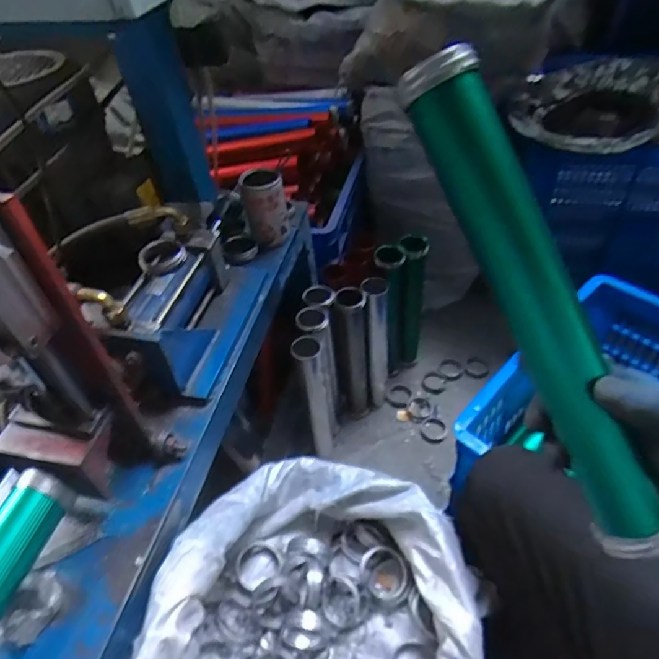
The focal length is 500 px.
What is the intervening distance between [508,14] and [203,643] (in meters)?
1.006

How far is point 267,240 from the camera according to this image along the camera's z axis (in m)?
0.791

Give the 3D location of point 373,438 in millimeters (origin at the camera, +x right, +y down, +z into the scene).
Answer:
(97, 241, 1099)

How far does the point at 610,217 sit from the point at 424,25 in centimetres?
52.5

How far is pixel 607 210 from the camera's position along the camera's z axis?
0.993 metres

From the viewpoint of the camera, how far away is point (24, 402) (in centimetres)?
48.0

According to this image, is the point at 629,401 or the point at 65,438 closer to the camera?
the point at 629,401

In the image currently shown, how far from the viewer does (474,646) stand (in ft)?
1.641

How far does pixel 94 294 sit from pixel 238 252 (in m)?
0.307

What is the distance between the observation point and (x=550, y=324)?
365mm

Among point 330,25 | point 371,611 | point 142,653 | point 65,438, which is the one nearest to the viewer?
point 142,653

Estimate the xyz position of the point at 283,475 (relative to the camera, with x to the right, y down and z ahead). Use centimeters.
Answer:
(-6.3, 20.3, 68.7)

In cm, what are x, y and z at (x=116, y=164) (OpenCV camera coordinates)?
(-31.6, -24.4, 73.5)

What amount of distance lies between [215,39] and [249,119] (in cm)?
37.1

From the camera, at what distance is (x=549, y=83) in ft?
3.193

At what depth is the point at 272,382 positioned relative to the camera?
109.2 cm

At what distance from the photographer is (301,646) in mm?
584

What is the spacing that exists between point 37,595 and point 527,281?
48.8 cm

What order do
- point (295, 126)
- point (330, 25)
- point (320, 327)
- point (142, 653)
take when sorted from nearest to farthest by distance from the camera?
point (142, 653) → point (320, 327) → point (295, 126) → point (330, 25)

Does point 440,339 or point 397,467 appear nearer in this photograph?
point 397,467

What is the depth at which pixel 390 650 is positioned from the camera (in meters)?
0.567

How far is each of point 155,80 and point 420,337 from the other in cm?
80.5

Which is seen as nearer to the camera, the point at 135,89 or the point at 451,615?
the point at 451,615
